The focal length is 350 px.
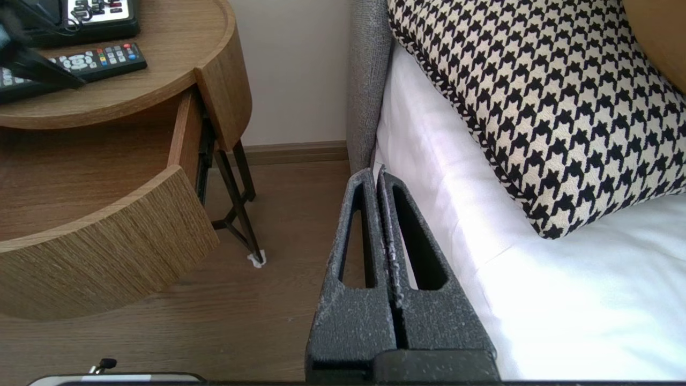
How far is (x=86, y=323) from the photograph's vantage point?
31.95 inches

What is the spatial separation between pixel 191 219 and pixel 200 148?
0.385ft

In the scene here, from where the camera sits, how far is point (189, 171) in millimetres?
389

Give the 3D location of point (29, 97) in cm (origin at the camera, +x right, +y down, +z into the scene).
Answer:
(-36.9, -11.4, 39.8)

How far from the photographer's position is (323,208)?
1.00 m

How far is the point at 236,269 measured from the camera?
878mm

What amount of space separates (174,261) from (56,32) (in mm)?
348

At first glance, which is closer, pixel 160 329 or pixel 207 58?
pixel 207 58

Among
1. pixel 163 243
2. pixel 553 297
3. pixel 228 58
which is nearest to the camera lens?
pixel 553 297

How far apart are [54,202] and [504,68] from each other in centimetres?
52.6

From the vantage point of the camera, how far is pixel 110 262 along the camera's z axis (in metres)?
0.32

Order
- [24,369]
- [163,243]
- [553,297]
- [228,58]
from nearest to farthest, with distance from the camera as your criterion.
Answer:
1. [553,297]
2. [163,243]
3. [228,58]
4. [24,369]

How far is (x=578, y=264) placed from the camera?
0.891ft

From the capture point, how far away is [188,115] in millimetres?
416

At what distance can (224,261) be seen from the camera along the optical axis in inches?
35.12

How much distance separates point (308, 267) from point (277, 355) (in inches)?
8.57

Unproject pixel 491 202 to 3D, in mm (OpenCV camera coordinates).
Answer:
(126, 7, 297)

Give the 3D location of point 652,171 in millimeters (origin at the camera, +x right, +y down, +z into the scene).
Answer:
(243, -18, 268)

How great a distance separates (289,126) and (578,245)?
849 millimetres

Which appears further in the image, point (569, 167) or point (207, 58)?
point (207, 58)

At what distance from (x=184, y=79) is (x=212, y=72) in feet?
0.12

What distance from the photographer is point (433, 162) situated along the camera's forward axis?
33.6 centimetres

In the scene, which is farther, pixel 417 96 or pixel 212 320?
pixel 212 320
